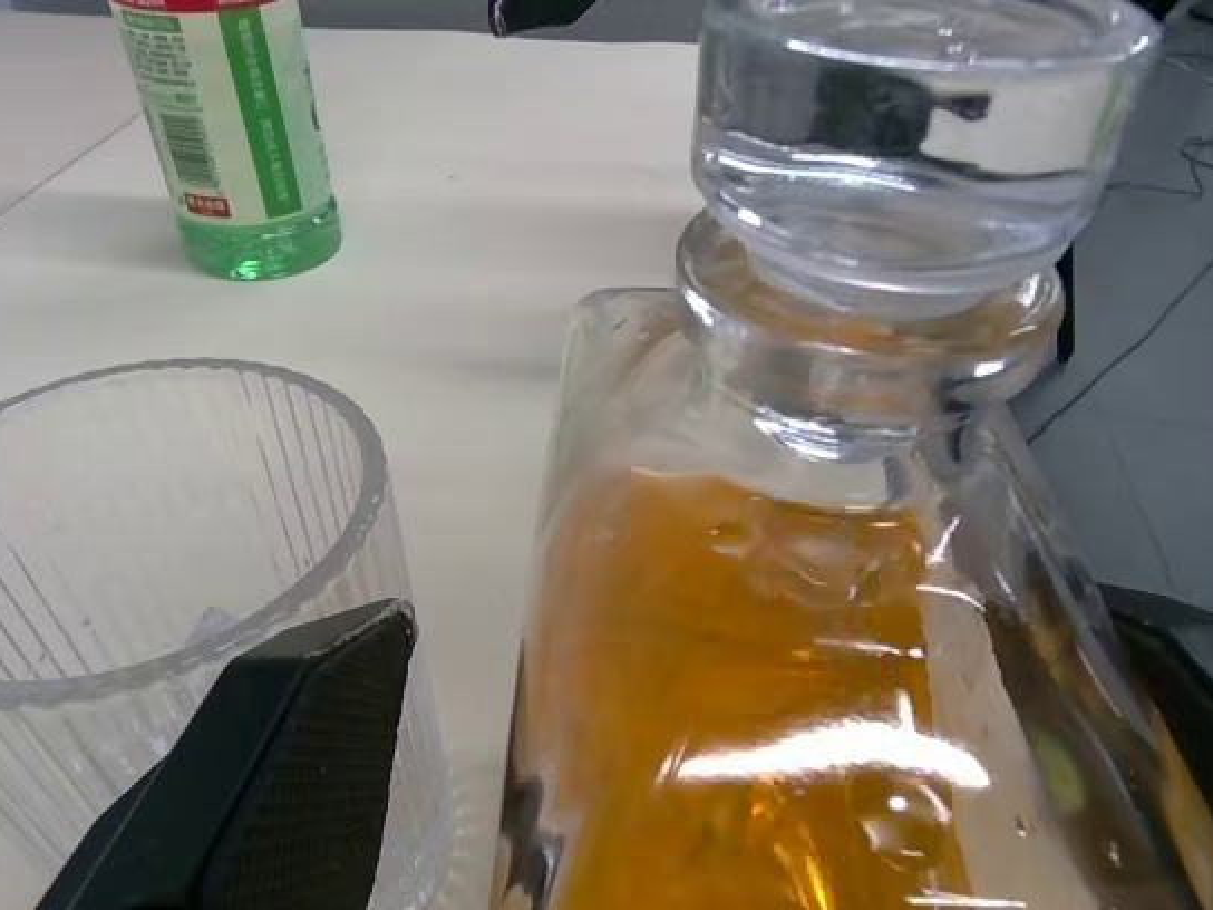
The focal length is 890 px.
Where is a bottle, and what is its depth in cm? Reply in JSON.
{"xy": [221, 65], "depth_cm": 29.7}
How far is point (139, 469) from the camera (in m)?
0.144
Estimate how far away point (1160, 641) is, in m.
0.074
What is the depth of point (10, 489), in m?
0.130
